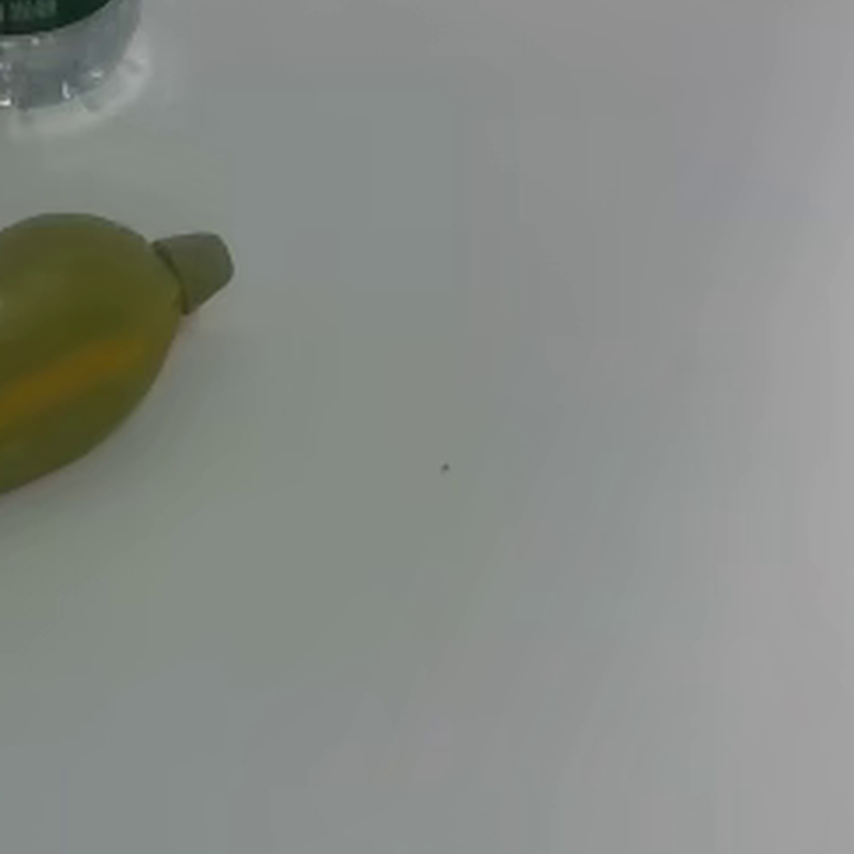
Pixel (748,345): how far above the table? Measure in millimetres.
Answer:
0 mm
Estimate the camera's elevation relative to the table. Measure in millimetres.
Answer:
359 mm
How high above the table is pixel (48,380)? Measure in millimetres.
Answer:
29 mm
